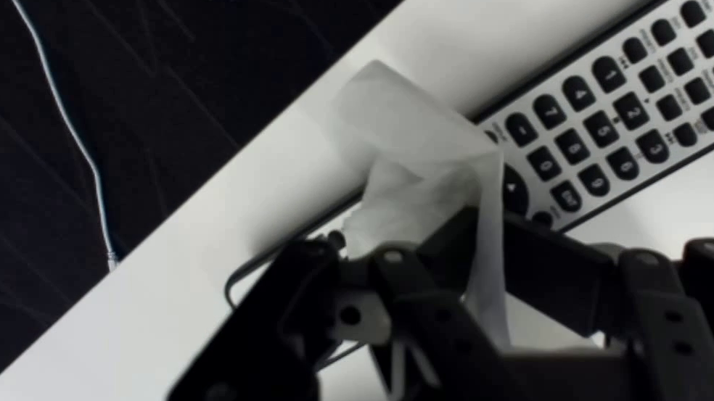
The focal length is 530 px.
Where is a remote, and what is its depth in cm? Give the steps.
Pixel: (645, 91)
Edges: (616, 31), (689, 161)
Size in the image = √((689 − 616)² + (161 − 31)²) = 149 px
True size ≈ 4.8 cm
Distance from the camera = focal length × true size / size in the image = 530 × 4.8 / 149 = 17.1 cm
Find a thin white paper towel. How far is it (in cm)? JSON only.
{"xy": [413, 127], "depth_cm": 16.8}
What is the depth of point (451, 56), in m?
0.177
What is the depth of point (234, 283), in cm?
19.6
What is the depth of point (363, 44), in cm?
18.1
